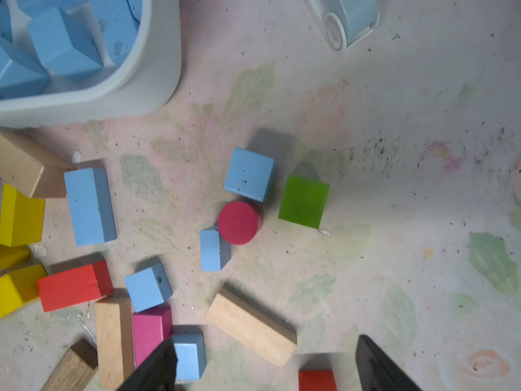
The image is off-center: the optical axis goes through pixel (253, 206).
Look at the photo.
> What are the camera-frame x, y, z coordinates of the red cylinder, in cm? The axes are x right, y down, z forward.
(-1.6, 0.6, 16.6)
